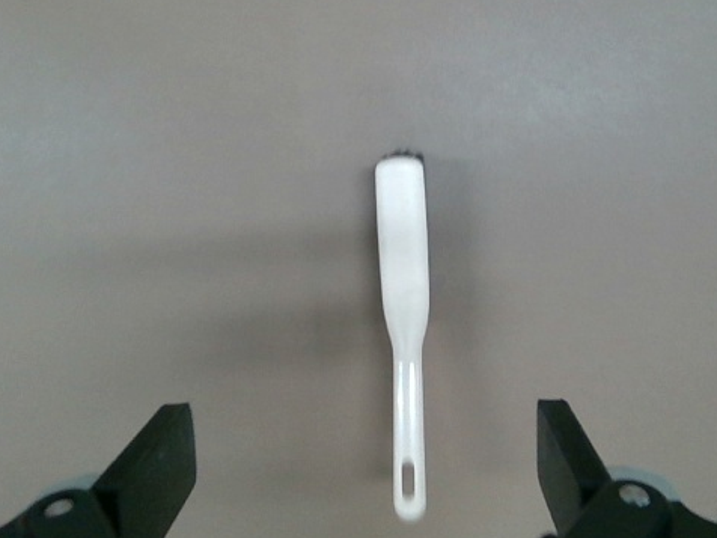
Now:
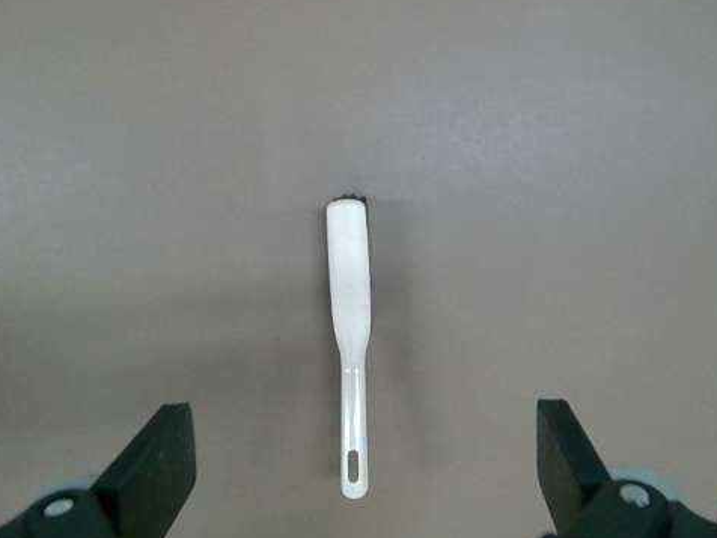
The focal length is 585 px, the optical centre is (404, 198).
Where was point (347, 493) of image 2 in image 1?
[400, 511]
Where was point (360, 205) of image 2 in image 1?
[416, 166]
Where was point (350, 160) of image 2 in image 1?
[403, 110]
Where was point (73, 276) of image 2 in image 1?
[83, 246]
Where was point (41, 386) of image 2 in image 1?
[54, 369]
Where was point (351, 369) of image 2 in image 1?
[405, 363]
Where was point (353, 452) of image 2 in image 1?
[407, 463]
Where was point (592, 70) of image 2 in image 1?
out of view
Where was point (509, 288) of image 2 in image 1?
[597, 266]
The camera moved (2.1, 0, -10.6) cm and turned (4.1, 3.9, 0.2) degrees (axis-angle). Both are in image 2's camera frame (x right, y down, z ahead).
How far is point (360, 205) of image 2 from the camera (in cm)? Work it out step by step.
Same point in image 1: (416, 166)
Lens distortion: small
Corrected for the turn = (416, 166) rotated by (-4.1, -3.9, -0.2) degrees = (376, 208)
Parallax in x = 376 − 360 = 16 px
Pixels from centre = 376 − 404 = -28 px
Depth = (focal length × move right − pixels from centre × move ahead) ÷ parallax = (585 × 2.1 − (-28) × (-10.6)) ÷ 16 = (1228.5 − 296.8) ÷ 16 = 931.7 ÷ 16 = 58.2 cm
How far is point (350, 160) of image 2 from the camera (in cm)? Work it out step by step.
Same point in image 1: (403, 110)
Lens distortion: small
Corrected for the turn = (403, 110) rotated by (-4.1, -3.9, -0.2) degrees = (363, 152)
Parallax in x = 363 − 350 = 13 px
Pixels from centre = 363 − 404 = -41 px
Depth = (focal length × move right − pixels from centre × move ahead) ÷ parallax = (585 × 2.1 − (-41) × (-10.6)) ÷ 13 = (1228.5 − 434.6) ÷ 13 = 793.9 ÷ 13 = 61.1 cm
